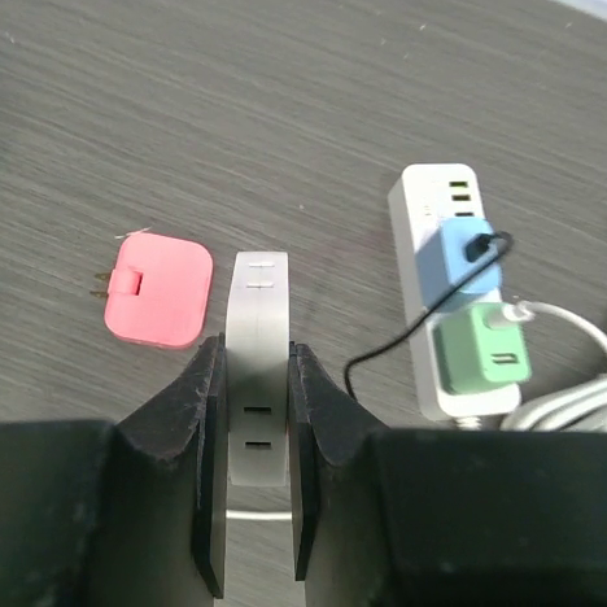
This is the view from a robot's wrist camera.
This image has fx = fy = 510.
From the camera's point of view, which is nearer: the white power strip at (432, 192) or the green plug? green plug
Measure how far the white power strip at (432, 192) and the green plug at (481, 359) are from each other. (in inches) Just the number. 4.8
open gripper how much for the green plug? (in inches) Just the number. 1.8
